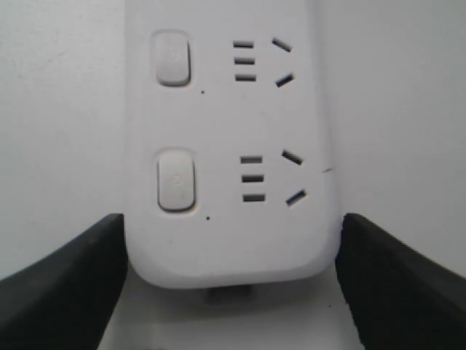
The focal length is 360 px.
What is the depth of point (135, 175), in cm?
11.2
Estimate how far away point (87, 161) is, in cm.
14.0
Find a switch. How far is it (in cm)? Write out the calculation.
Position in the image: (175, 167)
Endpoints: (175, 149), (176, 210)
Apparent span = sqrt((176 - 175)**2 + (210 - 149)**2) = 61 px
Actual span ~ 1.9 cm
Distance from the camera = focal length * actual span / apparent span = 360 * 1.9 / 61 = 11.2 cm
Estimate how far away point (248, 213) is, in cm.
11.3
